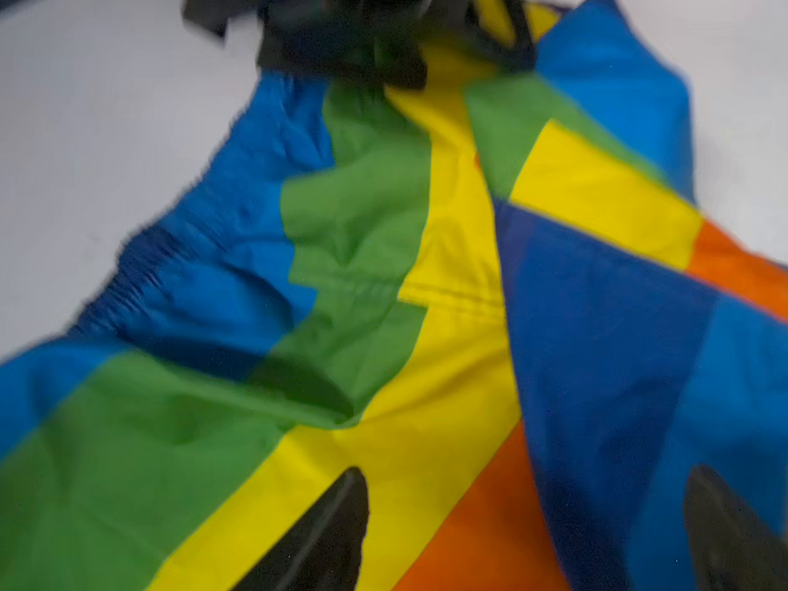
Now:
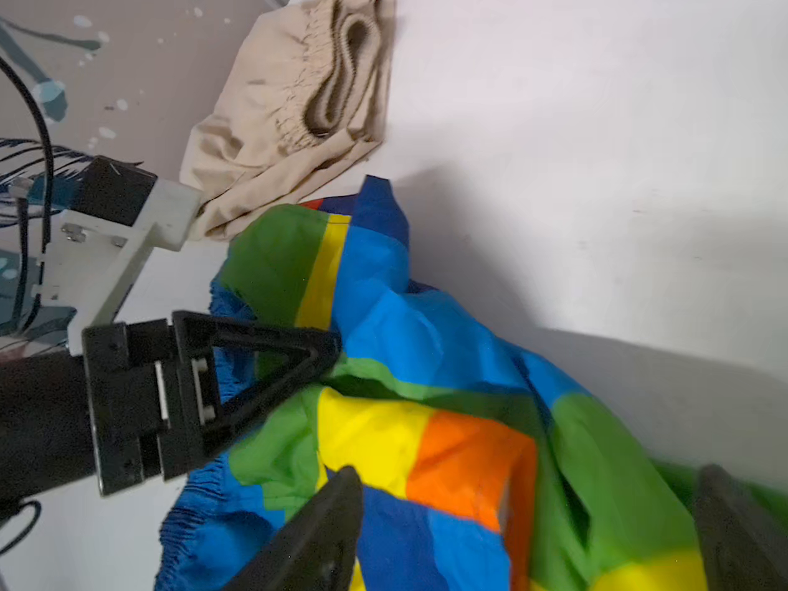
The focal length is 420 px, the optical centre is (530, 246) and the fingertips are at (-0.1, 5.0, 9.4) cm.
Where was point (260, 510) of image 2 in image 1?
[278, 280]
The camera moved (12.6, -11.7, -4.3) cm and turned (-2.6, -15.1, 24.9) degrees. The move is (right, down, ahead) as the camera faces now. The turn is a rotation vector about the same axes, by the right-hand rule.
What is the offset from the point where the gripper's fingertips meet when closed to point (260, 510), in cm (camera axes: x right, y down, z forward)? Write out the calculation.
In image 1: (278, 280)
Lens distortion: small, but non-square pixels can throw off triangulation
Depth ≈ 27.0 cm
Right of the camera ≈ -17.5 cm
Down from the camera ≈ 16.0 cm
Offset = (right, down, depth) − fingertips = (-17.5, 16.0, 27.0) − (-0.1, 5.0, 9.4) = (-17.4, 11.0, 17.6) cm
Would closing now pinch that exact spot? no
